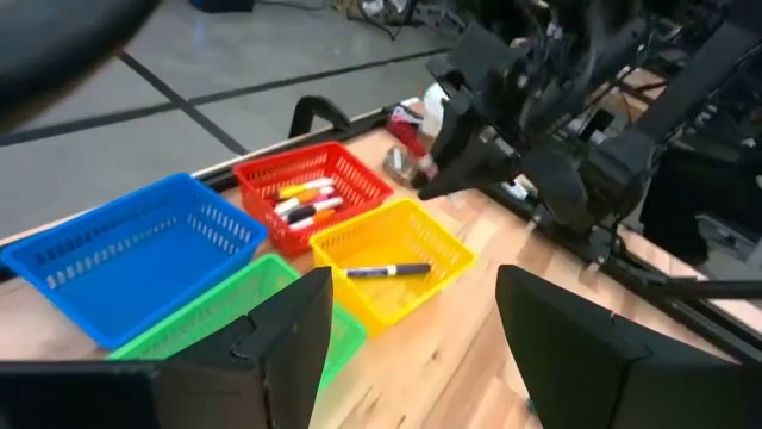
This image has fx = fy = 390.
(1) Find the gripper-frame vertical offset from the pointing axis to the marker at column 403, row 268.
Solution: down 14.4 centimeters
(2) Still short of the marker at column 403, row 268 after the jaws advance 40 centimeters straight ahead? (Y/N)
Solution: N
